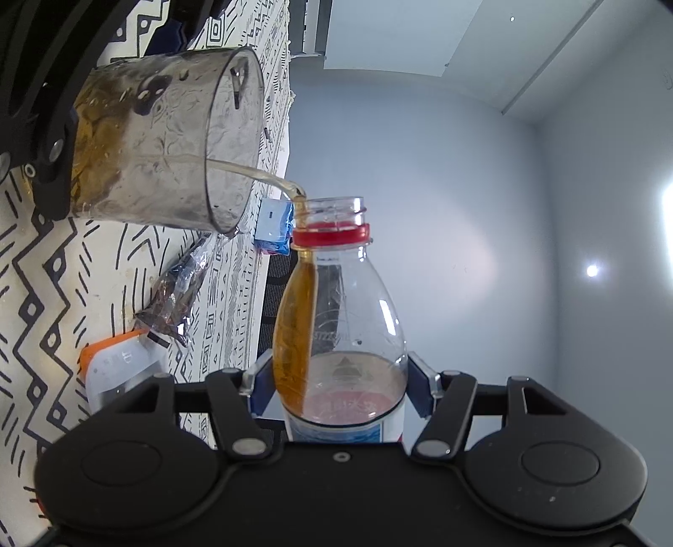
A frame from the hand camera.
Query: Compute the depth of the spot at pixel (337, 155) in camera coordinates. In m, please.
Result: About 1.884 meters
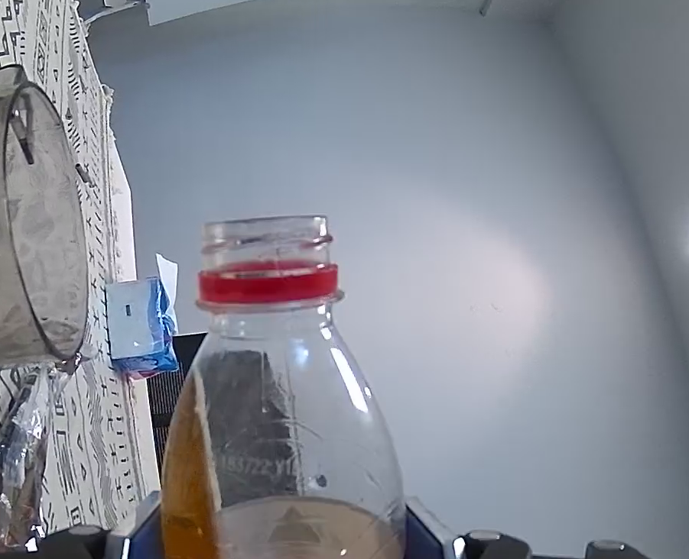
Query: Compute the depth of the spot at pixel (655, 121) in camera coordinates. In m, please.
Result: About 2.162 meters
